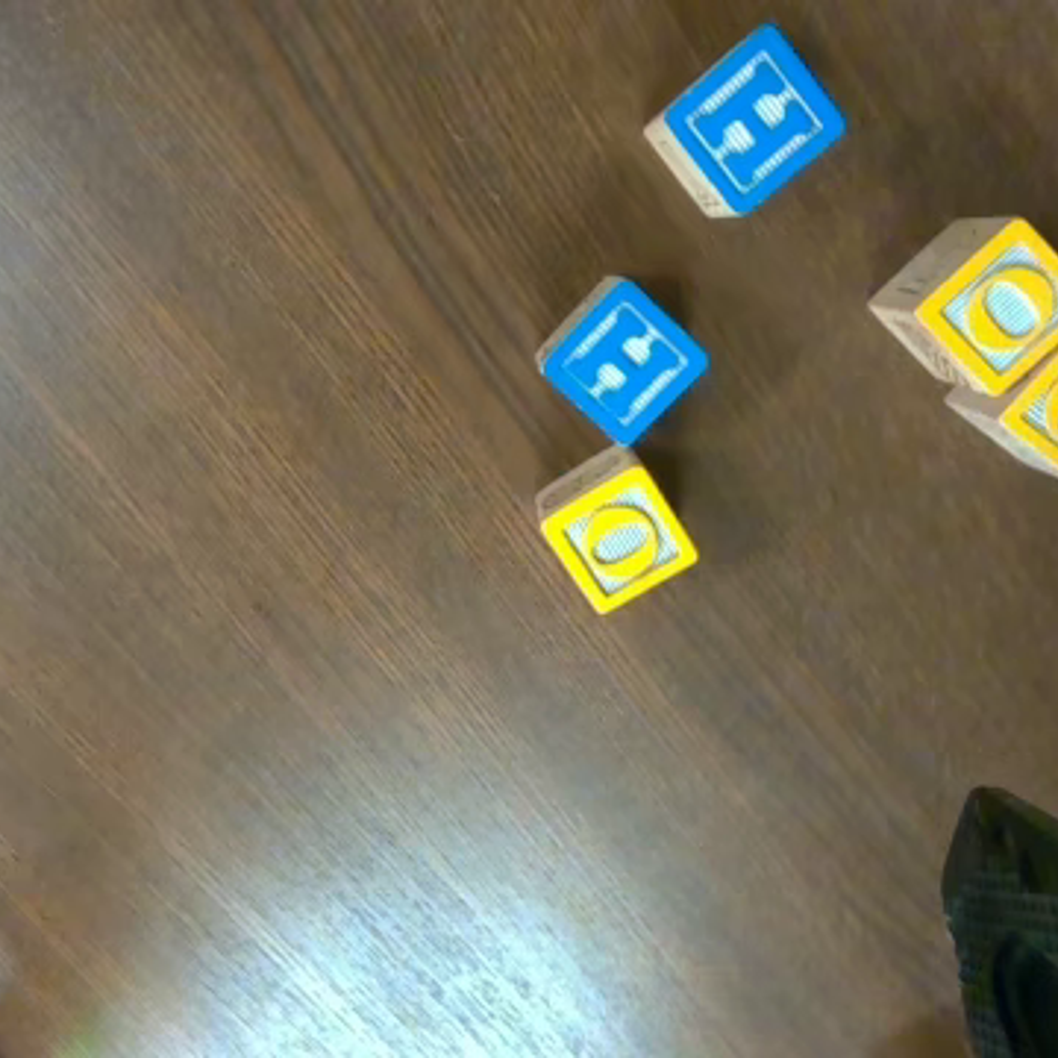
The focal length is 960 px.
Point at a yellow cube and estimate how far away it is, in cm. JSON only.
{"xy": [609, 524], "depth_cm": 24.5}
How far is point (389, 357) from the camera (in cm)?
26.9
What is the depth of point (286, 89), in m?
0.252
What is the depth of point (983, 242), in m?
0.222
